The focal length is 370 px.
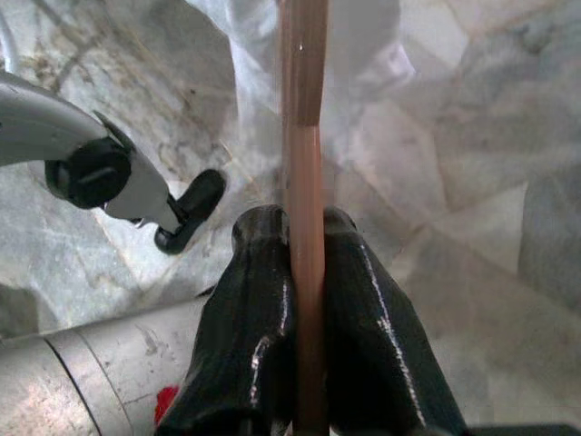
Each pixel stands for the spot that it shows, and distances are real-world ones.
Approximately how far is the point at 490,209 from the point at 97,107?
82.3 centimetres

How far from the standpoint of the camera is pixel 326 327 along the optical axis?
62mm

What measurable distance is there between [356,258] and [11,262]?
946 millimetres

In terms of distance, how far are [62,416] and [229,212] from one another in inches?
22.60

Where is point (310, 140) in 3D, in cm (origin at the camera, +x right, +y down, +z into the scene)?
(0.4, -1.4, 6.9)

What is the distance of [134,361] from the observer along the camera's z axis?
184 millimetres

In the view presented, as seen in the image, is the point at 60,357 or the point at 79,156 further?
the point at 79,156

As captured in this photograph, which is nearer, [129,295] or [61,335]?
[61,335]

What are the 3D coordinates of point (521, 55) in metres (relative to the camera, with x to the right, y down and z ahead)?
(0.443, -0.309, 0.703)

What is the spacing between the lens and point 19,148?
1.007 ft

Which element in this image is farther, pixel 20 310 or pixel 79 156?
pixel 20 310

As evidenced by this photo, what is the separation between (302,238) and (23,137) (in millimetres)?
334

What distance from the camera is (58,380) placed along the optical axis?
159 mm

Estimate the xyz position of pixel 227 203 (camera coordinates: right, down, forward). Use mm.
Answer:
(-125, -25, 719)

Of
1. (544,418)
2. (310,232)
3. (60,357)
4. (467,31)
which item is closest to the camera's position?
(310,232)

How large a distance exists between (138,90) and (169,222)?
0.333 metres

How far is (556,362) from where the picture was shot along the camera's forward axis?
2.034 feet

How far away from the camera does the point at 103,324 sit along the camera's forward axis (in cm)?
20.3

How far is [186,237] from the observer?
70.5 cm

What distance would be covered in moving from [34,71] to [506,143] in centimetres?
102.0

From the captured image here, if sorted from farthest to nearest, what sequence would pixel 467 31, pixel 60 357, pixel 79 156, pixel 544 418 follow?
pixel 467 31 → pixel 544 418 → pixel 79 156 → pixel 60 357

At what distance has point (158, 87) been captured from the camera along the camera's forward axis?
77.7 centimetres

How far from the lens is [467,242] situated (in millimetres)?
661
